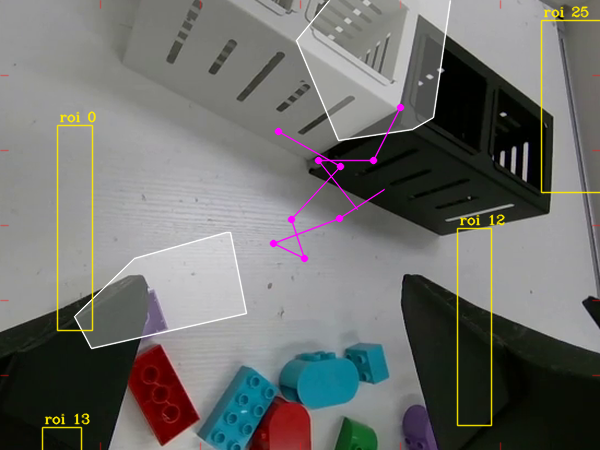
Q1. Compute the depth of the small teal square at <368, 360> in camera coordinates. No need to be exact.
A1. 384 millimetres.

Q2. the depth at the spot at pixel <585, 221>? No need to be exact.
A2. 687 millimetres.

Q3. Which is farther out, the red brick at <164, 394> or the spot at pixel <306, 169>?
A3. The spot at pixel <306, 169>.

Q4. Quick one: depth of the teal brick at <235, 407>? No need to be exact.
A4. 327 millimetres.

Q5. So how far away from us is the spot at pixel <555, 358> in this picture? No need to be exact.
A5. 74 millimetres.

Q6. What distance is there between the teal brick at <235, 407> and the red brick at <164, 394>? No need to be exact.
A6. 58 millimetres.

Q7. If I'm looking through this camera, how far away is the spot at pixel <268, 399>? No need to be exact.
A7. 340 millimetres.

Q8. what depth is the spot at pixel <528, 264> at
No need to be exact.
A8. 588 millimetres.

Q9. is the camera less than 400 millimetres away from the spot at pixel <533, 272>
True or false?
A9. False.

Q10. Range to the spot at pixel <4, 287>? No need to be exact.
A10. 280 millimetres.

